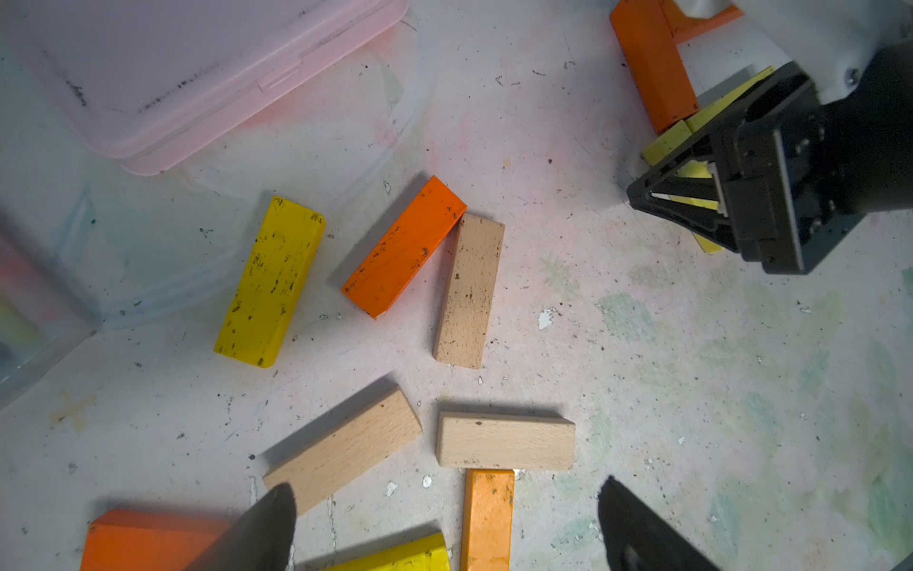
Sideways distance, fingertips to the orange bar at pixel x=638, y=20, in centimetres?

right by 13.4

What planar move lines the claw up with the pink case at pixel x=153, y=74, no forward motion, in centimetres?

left by 14.6, then up by 11.2

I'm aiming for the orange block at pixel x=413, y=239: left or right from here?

left

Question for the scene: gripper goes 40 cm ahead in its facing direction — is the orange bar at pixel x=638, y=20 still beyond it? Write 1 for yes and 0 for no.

0

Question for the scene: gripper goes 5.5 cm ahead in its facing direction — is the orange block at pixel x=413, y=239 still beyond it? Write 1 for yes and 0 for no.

1

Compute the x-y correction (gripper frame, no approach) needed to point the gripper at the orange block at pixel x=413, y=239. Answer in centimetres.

left by 2.0, then up by 3.3

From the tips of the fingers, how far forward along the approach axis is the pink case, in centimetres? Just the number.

13.0

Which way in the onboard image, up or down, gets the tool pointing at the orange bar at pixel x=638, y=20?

up

